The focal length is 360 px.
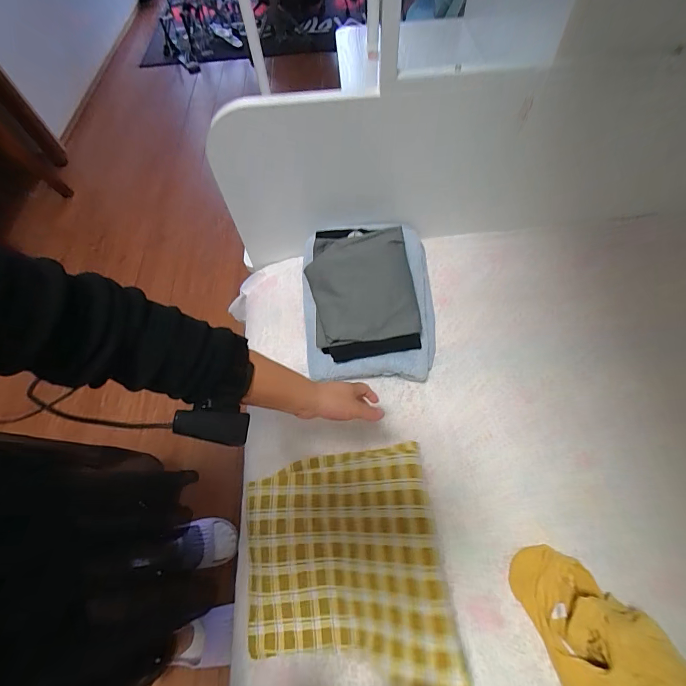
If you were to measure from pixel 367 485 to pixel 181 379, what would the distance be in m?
0.345

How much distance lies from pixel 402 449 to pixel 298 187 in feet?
1.900

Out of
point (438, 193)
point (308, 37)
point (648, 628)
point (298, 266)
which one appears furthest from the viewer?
point (308, 37)

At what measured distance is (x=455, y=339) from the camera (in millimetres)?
739

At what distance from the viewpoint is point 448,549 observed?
574 mm

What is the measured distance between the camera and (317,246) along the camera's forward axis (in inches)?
29.58

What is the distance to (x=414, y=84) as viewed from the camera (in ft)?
1.757

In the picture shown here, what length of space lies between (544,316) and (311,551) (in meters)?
0.630

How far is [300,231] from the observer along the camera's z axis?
33.50 inches

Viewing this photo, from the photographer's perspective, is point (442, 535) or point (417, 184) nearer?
point (442, 535)

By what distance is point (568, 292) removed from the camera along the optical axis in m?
0.776

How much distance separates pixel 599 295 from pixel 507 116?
1.403 feet

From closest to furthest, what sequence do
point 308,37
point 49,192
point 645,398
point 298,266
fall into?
point 645,398
point 298,266
point 49,192
point 308,37

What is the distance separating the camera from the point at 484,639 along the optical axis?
52.6 cm

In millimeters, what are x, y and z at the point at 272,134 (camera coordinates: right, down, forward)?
(-130, -390, 647)

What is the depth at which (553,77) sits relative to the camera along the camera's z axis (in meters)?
0.536

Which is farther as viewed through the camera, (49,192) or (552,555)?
(49,192)

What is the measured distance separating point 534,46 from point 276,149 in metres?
0.854

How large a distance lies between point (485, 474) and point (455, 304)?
344 millimetres

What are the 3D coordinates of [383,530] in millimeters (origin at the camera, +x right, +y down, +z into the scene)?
(59, 264, 536)

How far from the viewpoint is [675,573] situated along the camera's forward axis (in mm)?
543

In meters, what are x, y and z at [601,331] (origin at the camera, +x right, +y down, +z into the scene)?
(0.528, -0.027, 0.720)

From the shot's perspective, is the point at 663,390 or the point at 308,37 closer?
the point at 663,390
